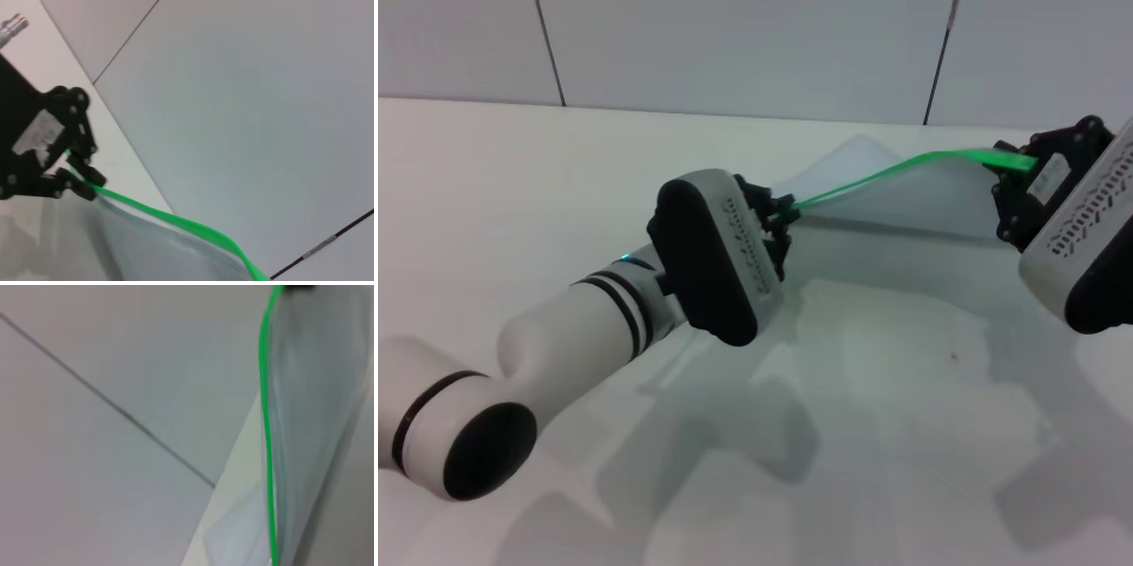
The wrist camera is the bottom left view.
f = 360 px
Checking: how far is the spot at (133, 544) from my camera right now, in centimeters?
Around 38.9 centimeters.

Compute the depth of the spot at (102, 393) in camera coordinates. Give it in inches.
15.5 inches or so.

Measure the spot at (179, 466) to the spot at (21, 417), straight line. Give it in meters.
About 0.187 meters apart.

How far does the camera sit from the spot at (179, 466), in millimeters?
Maybe 437 millimeters.

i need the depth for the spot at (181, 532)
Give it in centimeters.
About 42.6 centimeters.

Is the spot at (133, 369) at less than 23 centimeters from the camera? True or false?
False

